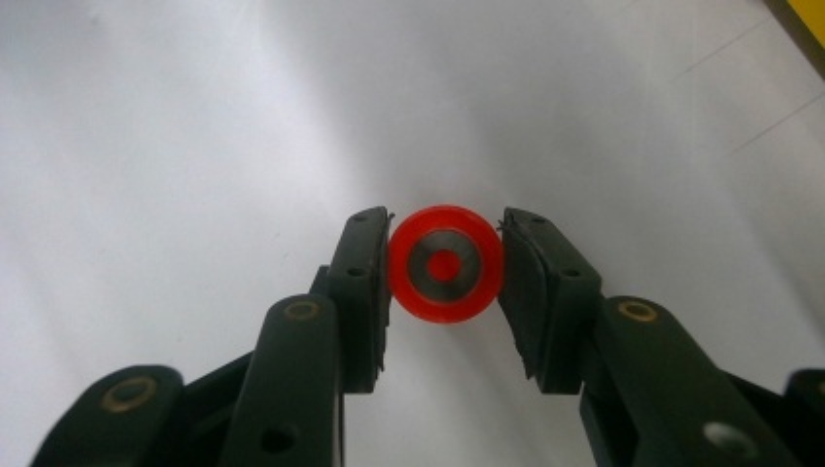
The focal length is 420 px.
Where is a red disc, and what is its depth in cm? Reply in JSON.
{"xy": [454, 220], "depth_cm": 8.7}
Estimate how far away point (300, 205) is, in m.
0.146
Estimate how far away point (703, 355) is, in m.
0.061
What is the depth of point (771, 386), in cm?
13.3
